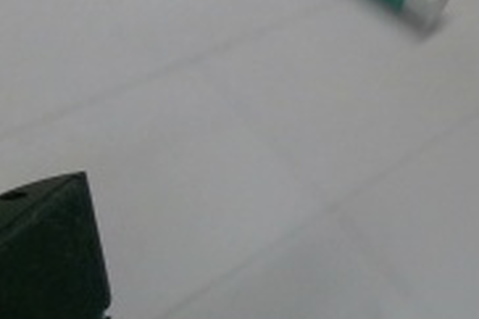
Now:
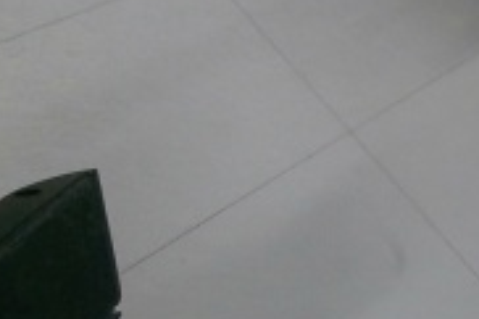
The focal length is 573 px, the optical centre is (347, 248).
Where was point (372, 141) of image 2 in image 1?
[353, 214]
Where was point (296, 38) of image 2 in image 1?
[283, 120]
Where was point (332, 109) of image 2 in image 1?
[317, 185]
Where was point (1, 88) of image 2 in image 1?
[12, 173]
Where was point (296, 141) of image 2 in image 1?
[282, 215]
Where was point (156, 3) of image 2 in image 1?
[155, 92]
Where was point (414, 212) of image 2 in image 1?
[393, 280]
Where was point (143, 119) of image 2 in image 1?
[141, 199]
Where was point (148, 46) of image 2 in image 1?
[147, 131]
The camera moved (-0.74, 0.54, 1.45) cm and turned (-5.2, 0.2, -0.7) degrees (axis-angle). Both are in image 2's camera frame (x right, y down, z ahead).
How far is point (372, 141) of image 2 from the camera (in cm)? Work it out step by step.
In image 1: (353, 214)
Lens distortion: small
Corrected for the turn = (353, 214) rotated by (5.2, -0.2, 0.7) degrees = (352, 161)
Disparity in x = 352 − 372 = -20 px
Pixels from centre = 352 − 347 = 5 px
Depth = (focal length × move right − pixels from centre × move ahead) ÷ disparity = (573 × (-0.74) − 5 × 1.45) ÷ (-20) = (-424.02 − 7.25) ÷ (-20) = -431.27 ÷ (-20) = 21.6 cm
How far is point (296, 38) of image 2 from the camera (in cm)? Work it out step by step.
In image 1: (283, 120)
Lens distortion: small
Corrected for the turn = (283, 120) rotated by (5.2, -0.2, 0.7) degrees = (281, 63)
Disparity in y = 63 − 38 = 25 px
Pixels from centre = 63 − 248 = -185 px
Depth = (focal length × move down − pixels from centre × move ahead) ÷ disparity = (573 × 0.54 − (-185) × 1.45) ÷ 25 = (309.42 − (-268.25)) ÷ 25 = 577.67 ÷ 25 = 23.1 cm
